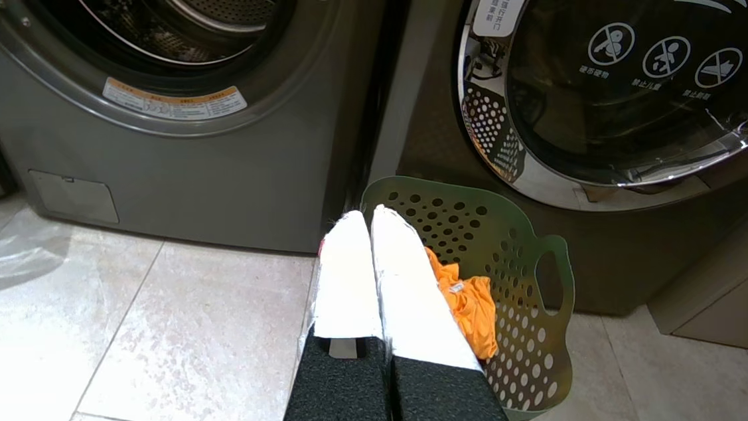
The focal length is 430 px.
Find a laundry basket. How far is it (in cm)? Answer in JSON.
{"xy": [472, 224], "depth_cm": 76.9}
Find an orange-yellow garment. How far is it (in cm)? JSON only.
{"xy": [466, 294], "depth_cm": 72.9}
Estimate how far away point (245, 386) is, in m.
0.758
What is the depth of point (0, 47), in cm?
65.6
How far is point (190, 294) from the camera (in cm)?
87.7
